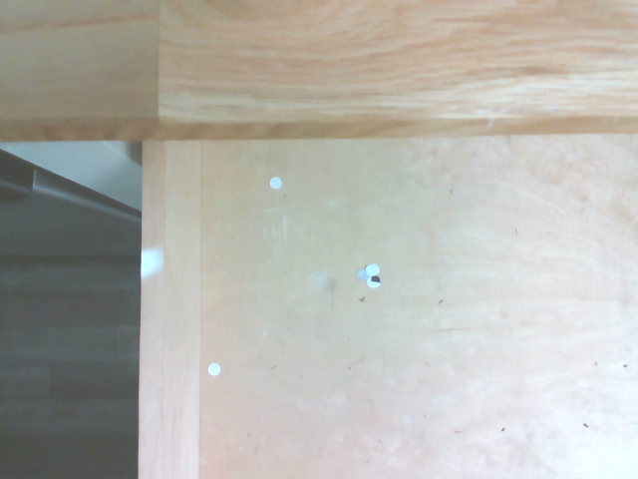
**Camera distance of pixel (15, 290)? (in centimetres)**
It's 65.3 cm away.

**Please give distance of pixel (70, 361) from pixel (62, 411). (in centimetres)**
About 5.2 cm apart.

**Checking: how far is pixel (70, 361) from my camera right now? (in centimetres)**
The camera is 64.5 cm from pixel (70, 361).

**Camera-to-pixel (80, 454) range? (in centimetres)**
Looks like 63.9 cm.

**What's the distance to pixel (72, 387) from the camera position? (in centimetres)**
Somewhere near 64.2 cm.

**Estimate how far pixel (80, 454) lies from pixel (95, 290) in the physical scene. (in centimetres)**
The distance is about 17.1 cm.

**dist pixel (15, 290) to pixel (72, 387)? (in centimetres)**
It comes to 12.1 cm.

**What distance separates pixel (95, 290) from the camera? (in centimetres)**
About 64.6 cm from the camera.

